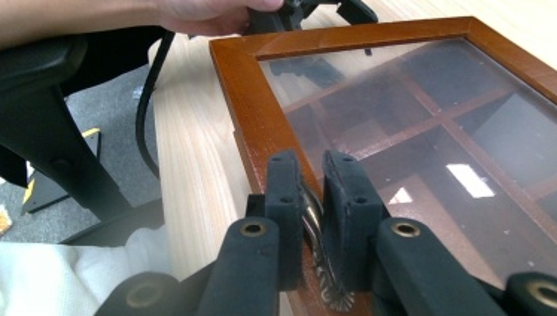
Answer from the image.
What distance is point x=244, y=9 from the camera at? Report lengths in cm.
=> roughly 30.4 centimeters
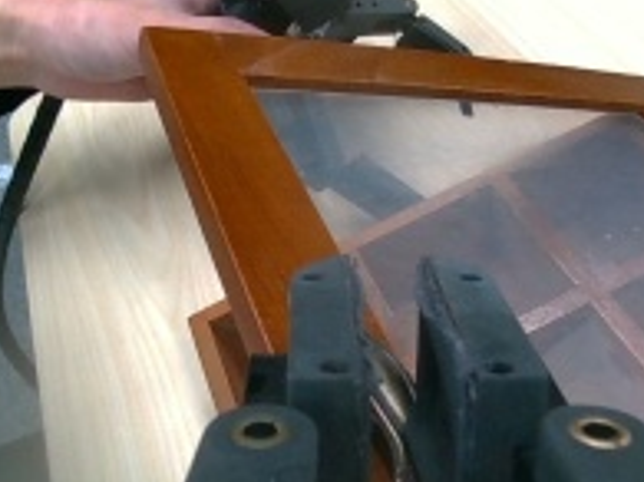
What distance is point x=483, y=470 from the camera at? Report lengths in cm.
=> roughly 8.0 centimeters
